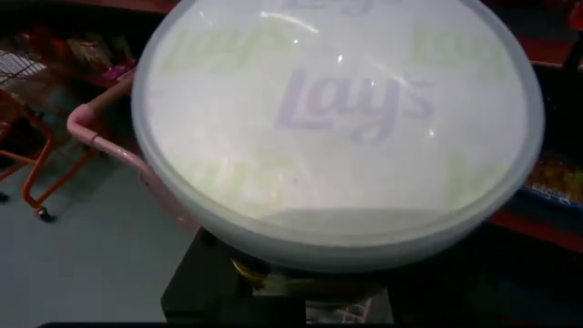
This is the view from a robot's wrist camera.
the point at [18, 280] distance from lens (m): 1.38
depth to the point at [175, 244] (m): 1.40
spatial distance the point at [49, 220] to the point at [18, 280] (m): 0.32
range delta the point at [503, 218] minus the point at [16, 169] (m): -1.08
